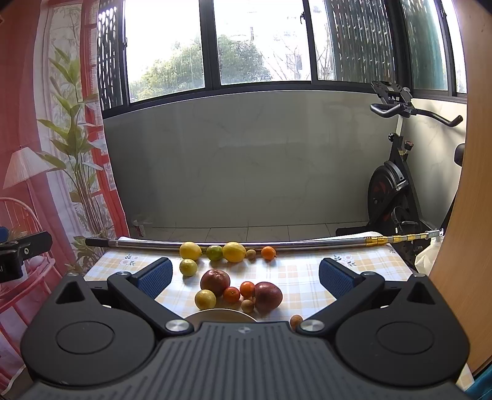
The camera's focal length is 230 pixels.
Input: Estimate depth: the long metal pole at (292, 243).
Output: 640 millimeters
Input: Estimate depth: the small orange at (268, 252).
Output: 612 millimeters
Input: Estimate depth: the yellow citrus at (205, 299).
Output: 450 millimeters
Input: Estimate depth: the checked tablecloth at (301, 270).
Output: 561 millimeters
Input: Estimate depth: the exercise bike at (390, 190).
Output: 1114 millimeters
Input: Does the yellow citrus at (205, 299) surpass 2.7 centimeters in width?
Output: yes
